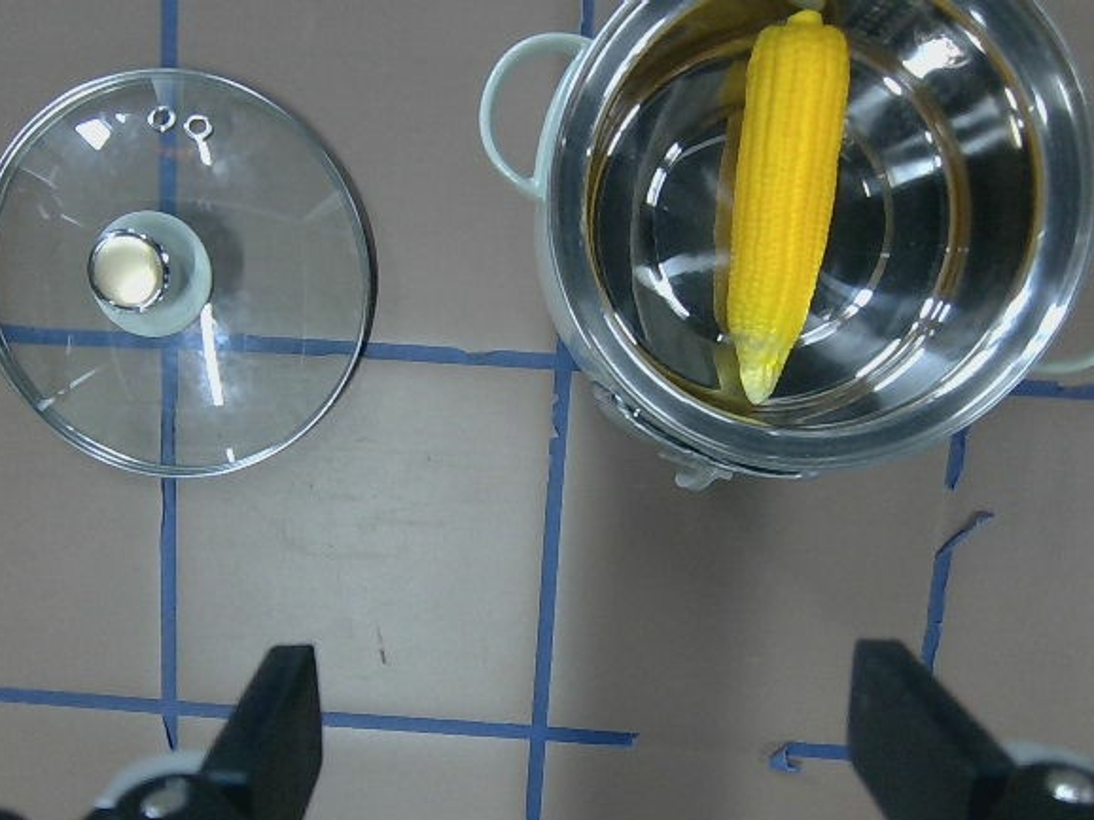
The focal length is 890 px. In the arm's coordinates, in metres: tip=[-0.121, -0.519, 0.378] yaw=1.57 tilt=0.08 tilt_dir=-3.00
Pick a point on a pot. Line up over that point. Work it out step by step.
Pot: at (964, 226)
Spot straight below the gripper: (560, 435)
Gap right in the picture: about 0.195 m
Gap up in the picture: about 0.109 m
Picture right, in the arm's axes = (cos(yaw), sin(yaw)) = (cos(1.57), sin(1.57)) = (0.001, 1.000)
Picture up, in the arm's axes = (-sin(yaw), cos(yaw)) = (-1.000, 0.001)
Move = gap right * picture right + gap up * picture up = 0.195 * (0.001, 1.000) + 0.109 * (-1.000, 0.001) = (-0.109, 0.195) m
Goal = tip + move = (-0.121, -0.519) + (-0.109, 0.195) = (-0.230, -0.324) m
Distance to move = sqrt((-0.109)^2 + 0.195^2) = 0.223 m
Lined up before the move (within 0.02 m)? 0.223 >= 0.02, so no
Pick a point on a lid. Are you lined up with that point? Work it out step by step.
Lid: at (176, 273)
Spot straight below the gripper: (560, 435)
Gap right in the picture: about -0.207 m
Gap up in the picture: about 0.097 m
Picture right, in the arm's axes = (cos(yaw), sin(yaw)) = (cos(1.57), sin(1.57)) = (0.001, 1.000)
Picture up, in the arm's axes = (-sin(yaw), cos(yaw)) = (-1.000, 0.001)
Move = gap right * picture right + gap up * picture up = -0.207 * (0.001, 1.000) + 0.097 * (-1.000, 0.001) = (-0.097, -0.207) m
Goal = tip + move = (-0.121, -0.519) + (-0.097, -0.207) = (-0.218, -0.726) m
Distance to move = sqrt((-0.097)^2 + (-0.207)^2) = 0.229 m
Lined up (within 0.02 m)? 0.229 >= 0.02, so no
